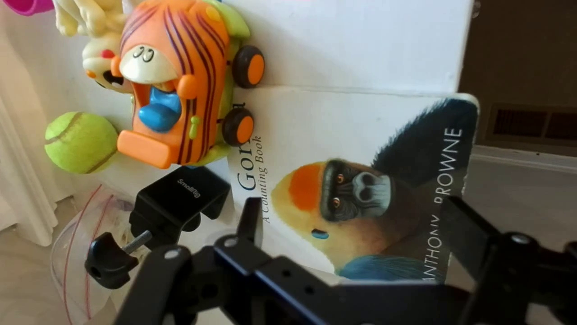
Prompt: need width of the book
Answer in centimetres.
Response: Approximately 18.6 centimetres.

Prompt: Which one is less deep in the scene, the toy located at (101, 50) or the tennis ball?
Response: The toy is nearer.

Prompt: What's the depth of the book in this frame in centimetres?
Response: Looks like 24.0 centimetres.

